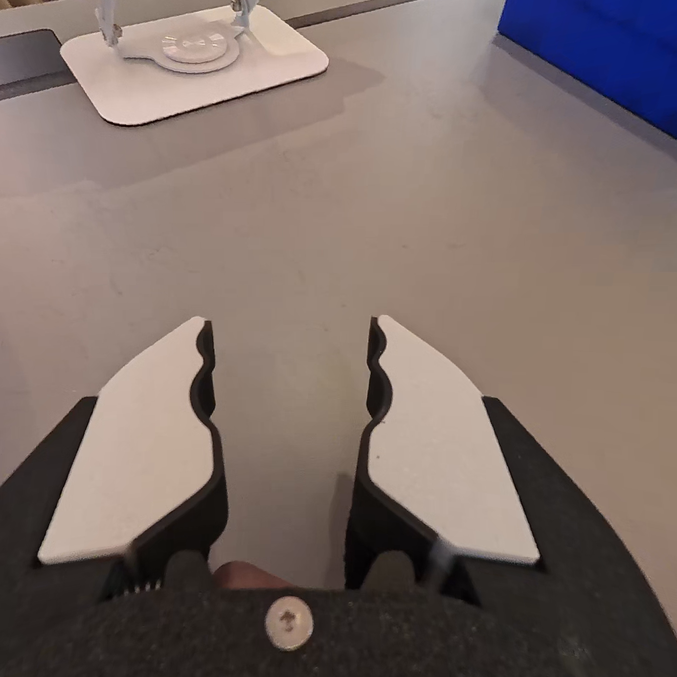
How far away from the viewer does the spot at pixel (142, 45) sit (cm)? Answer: 36.7 centimetres
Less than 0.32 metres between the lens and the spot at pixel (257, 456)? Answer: yep
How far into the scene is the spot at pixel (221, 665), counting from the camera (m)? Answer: 0.043 metres
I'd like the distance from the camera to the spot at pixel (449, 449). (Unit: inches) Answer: 3.2 inches
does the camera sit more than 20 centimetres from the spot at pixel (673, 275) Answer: yep
